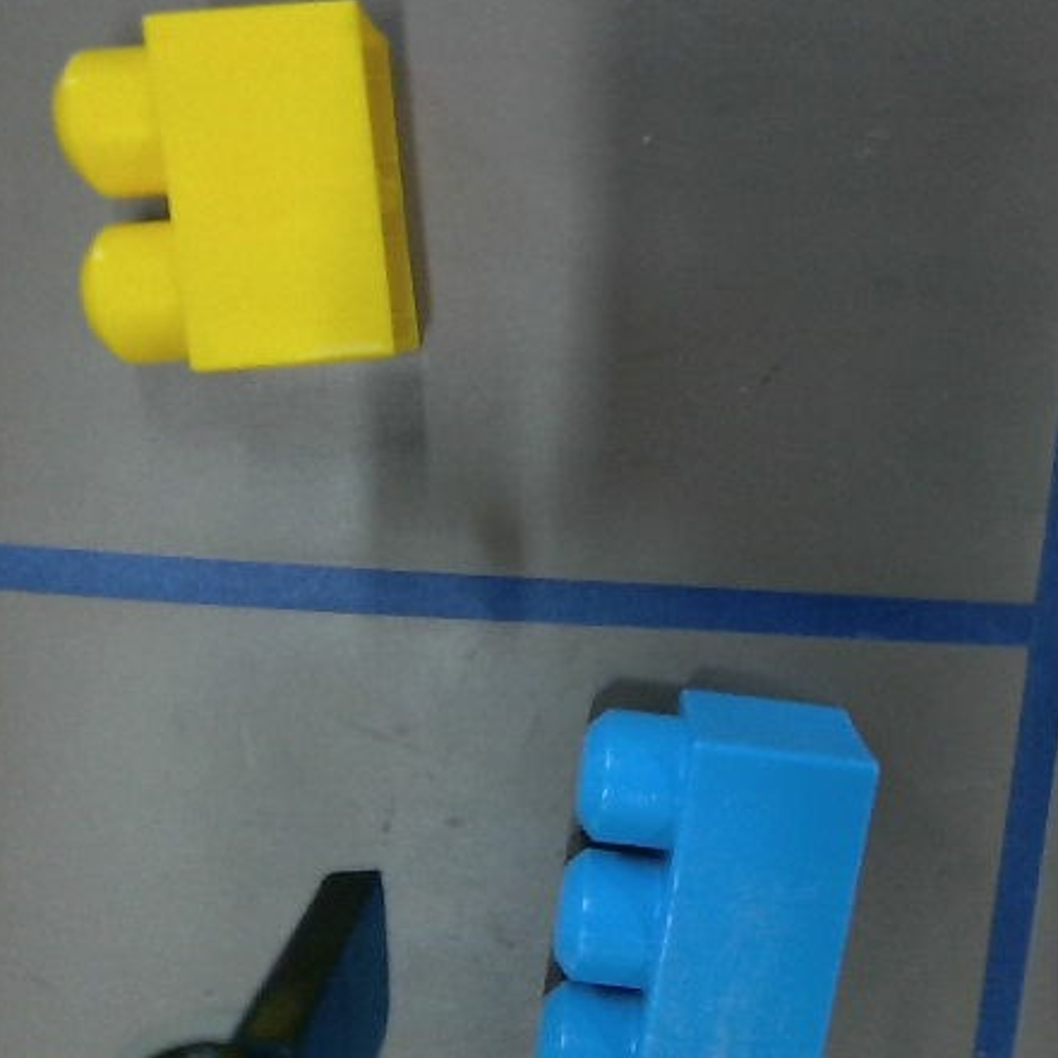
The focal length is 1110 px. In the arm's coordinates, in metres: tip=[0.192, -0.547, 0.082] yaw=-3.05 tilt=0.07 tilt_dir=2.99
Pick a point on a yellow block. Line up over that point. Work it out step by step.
Yellow block: at (248, 111)
Spot straight below the gripper: (690, 734)
Gap right in the image ≈ -0.075 m
Gap up in the image ≈ 0.118 m
Image right, in the arm's axes = (cos(yaw), sin(yaw)) = (cos(-3.05), sin(-3.05)) = (-0.996, -0.091)
Image up, in the arm's axes = (-sin(yaw), cos(yaw)) = (0.091, -0.996)
Move = gap right · image right + gap up · image up = -0.075 · (-0.996, -0.091) + 0.118 · (0.091, -0.996) = (0.085, -0.111) m
Target = tip + move = (0.192, -0.547) + (0.085, -0.111) = (0.277, -0.658) m
Length of the move = √(0.085² + (-0.111)²) = 0.140 m
Lined up to begin with (within 0.02 m)? 0.140 ≥ 0.02, so no
